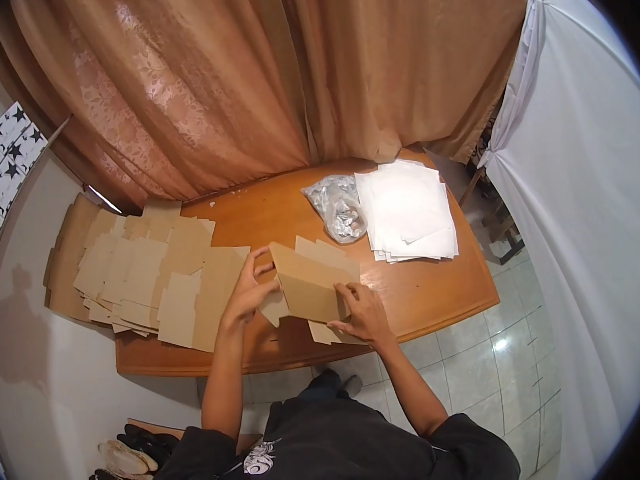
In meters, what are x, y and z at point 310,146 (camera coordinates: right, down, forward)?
(-0.035, -0.370, 0.928)

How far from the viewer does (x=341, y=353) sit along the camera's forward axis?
0.71 metres

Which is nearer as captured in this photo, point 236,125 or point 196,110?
point 196,110

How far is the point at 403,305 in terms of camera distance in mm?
748

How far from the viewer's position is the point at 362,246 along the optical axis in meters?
0.84

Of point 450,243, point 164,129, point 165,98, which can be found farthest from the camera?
point 450,243

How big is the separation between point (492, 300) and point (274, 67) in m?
1.04

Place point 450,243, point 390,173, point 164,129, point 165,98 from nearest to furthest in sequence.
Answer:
1. point 165,98
2. point 164,129
3. point 450,243
4. point 390,173

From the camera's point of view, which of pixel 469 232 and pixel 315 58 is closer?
pixel 315 58

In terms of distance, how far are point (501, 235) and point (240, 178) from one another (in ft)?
5.71

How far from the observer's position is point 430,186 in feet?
2.92

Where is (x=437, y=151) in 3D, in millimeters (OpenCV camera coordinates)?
(593, -435, 1079)

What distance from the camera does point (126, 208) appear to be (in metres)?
0.89

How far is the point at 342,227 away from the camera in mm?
858

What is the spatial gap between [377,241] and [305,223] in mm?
264

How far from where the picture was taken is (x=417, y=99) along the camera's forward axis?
782 millimetres

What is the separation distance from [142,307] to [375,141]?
42.63 inches

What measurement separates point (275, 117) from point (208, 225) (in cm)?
49.9

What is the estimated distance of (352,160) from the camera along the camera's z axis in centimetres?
106.1

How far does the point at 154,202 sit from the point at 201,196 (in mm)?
232

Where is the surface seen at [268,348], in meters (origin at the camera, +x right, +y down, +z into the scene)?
(-0.149, 0.326, 0.675)

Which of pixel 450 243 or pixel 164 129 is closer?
pixel 164 129

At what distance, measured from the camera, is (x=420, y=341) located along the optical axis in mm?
1198
